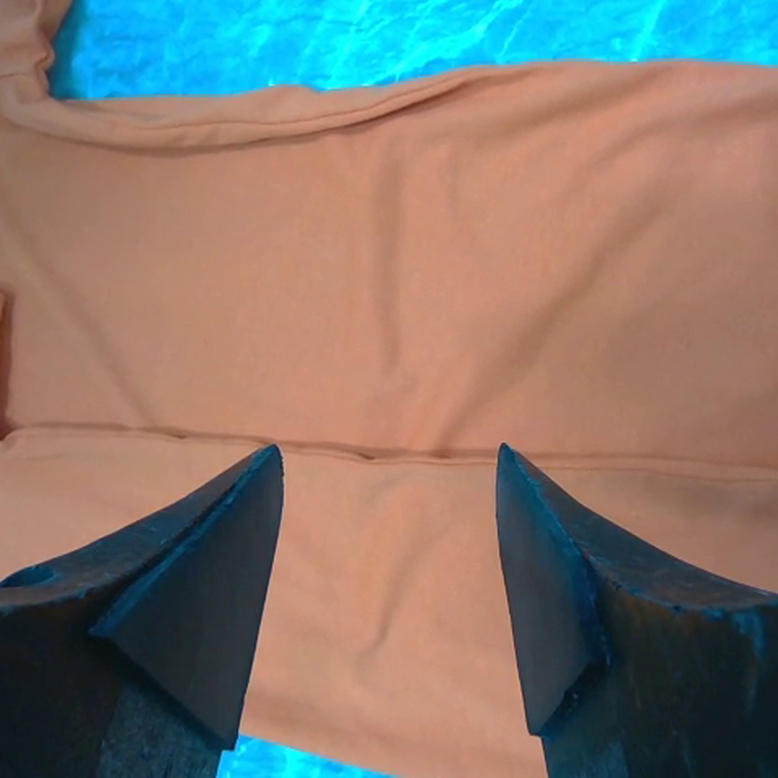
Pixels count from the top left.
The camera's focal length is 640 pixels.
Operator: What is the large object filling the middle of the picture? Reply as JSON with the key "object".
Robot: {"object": "orange fabric"}
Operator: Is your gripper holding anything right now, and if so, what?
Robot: No, the gripper's fingers are open and there is nothing held between them.
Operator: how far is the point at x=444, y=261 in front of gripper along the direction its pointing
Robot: 12.0 cm
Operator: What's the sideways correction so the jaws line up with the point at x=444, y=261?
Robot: 1.9 cm to the right
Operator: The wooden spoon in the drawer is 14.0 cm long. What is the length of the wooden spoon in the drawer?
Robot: The wooden spoon in the drawer is 14.0 cm long.
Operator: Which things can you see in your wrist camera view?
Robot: I can see a piece of orange fabric, a bright blue surface beneath it and two dark gripper fingers.
